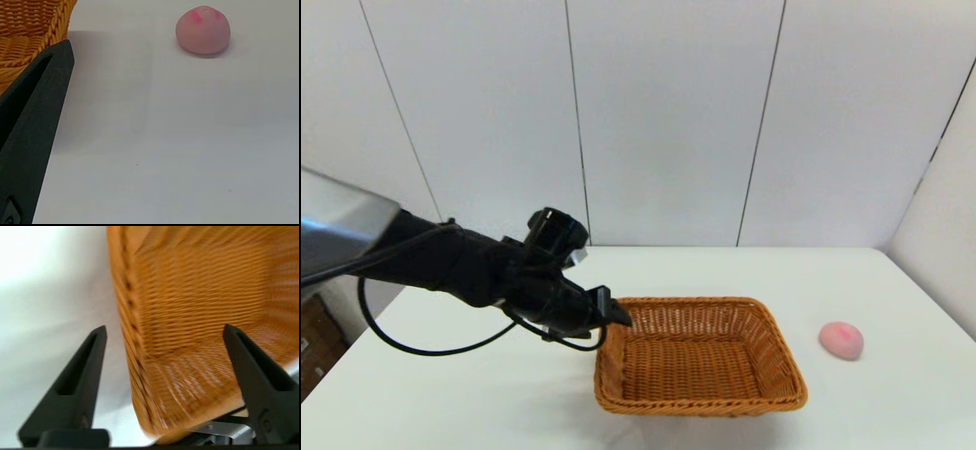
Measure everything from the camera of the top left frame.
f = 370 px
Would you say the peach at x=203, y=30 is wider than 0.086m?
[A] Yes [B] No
B

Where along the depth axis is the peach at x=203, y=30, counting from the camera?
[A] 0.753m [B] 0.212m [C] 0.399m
C

